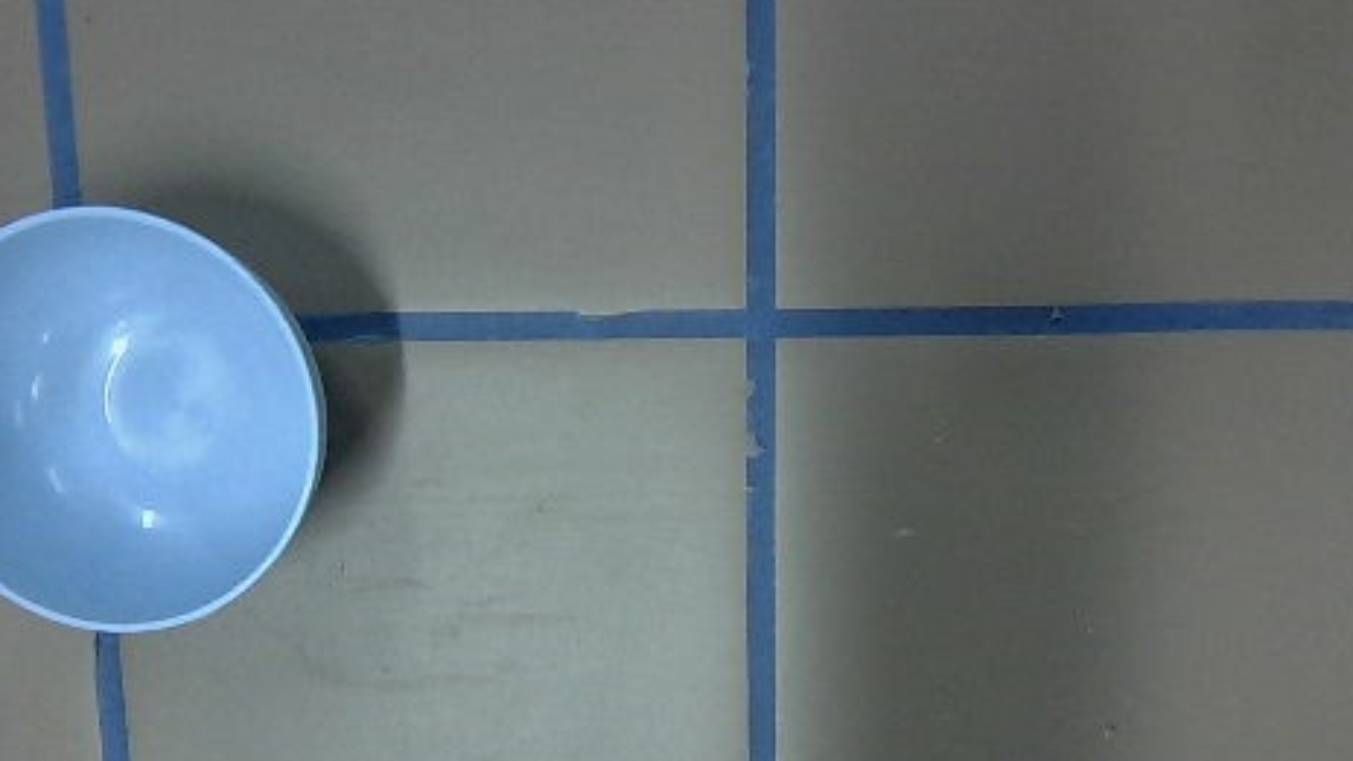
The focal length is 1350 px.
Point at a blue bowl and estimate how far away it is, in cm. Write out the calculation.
Position in the image: (109, 397)
Edge pixels: (17, 602), (199, 237)
Span in pixels = √((199 − 17)² + (602 − 237)²) = 408 px
Real span ≈ 13.5 cm
Distance from the camera = focal length × real span ÷ span in pixels = 1350 × 13.5 ÷ 408 = 44.7 cm
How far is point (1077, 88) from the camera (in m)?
0.452
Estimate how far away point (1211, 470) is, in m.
0.472
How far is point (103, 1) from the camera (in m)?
0.460
